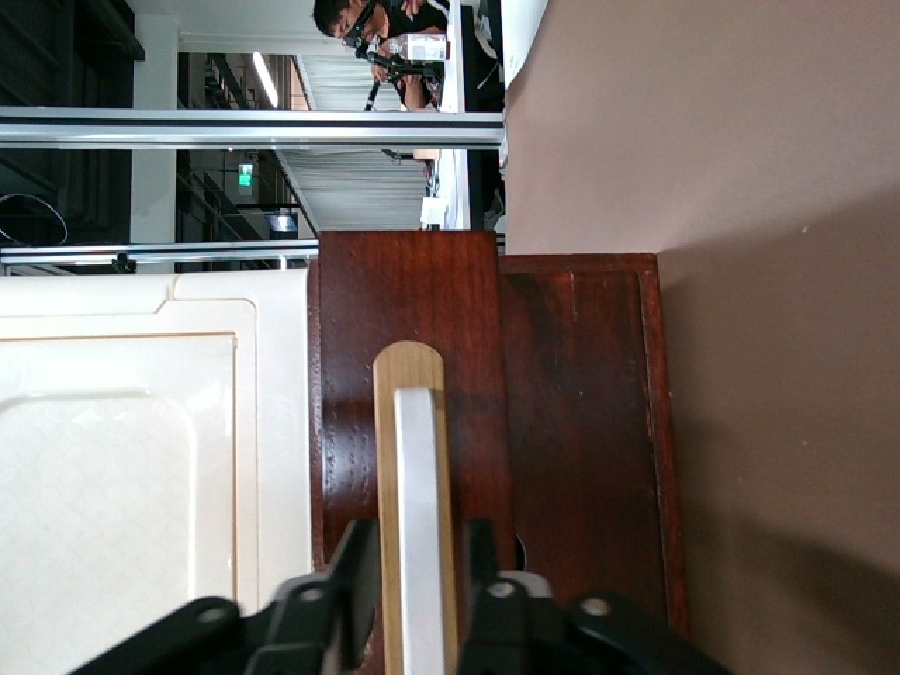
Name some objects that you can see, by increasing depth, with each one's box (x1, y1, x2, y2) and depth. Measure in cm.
- wooden handle: [373, 340, 458, 675], 21.7 cm
- white door panel: [0, 270, 311, 675], 29.5 cm
- dark wooden cabinet: [309, 232, 688, 634], 31.1 cm

